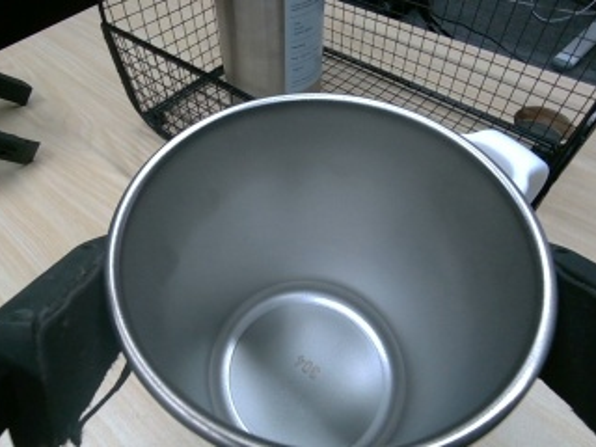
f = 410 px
> Between the spot at (241, 263) and the spot at (32, 174), which is further from where the shot was taken?
the spot at (32, 174)
> farther from camera: the spot at (311, 84) than the spot at (75, 53)? (yes/no)
no
> Which one's nearer, the spot at (509, 43) or the spot at (103, 110)?
the spot at (103, 110)
> the depth at the spot at (107, 166)?
13.9 inches
> If you stretched a string from the spot at (107, 166) straight to the spot at (311, 84), how long would it be?
7.7 inches
> Using depth, how far is the spot at (75, 53) from the spot at (103, 110)?
5.0 inches
